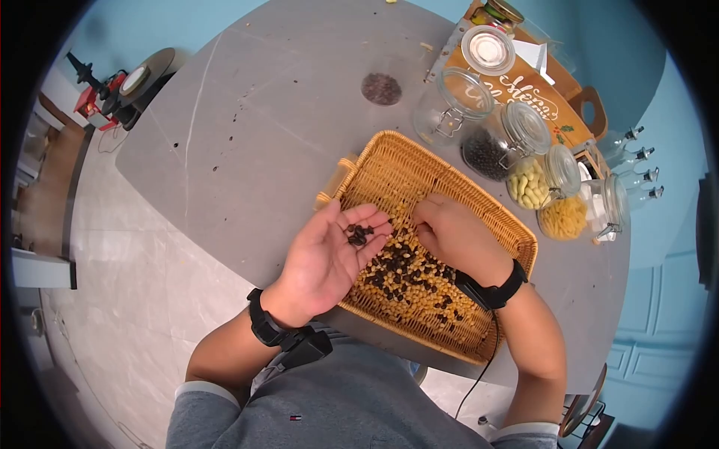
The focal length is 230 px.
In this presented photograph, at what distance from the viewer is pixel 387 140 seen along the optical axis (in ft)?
1.087

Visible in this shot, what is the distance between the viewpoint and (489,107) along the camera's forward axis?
10.71 inches

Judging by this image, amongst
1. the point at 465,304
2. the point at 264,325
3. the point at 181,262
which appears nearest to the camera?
the point at 264,325

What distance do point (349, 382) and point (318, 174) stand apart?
11.82 inches

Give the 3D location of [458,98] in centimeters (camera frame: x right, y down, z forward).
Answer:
(19.9, -28.0, 39.7)

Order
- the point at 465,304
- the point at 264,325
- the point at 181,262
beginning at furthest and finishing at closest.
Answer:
the point at 181,262 > the point at 465,304 > the point at 264,325

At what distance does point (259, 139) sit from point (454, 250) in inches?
13.24

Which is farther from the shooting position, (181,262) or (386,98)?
(181,262)

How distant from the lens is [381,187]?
0.342 m

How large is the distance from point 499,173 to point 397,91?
245 mm

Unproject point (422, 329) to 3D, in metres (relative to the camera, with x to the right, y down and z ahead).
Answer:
(0.090, 0.152, 0.326)

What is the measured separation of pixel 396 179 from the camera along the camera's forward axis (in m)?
0.348

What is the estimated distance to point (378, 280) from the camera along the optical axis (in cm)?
31.7

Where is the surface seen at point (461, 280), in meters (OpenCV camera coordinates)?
(0.136, 0.068, 0.296)

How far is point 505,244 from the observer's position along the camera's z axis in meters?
0.371

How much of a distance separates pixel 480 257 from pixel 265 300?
242 mm

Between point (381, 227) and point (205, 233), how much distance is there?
0.884ft

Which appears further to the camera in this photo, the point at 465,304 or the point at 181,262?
the point at 181,262

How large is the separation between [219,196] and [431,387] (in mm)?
1350

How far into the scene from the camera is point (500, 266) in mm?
233

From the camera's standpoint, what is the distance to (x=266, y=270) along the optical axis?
12.13 inches

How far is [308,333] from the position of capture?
228 millimetres

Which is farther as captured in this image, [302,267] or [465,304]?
[465,304]
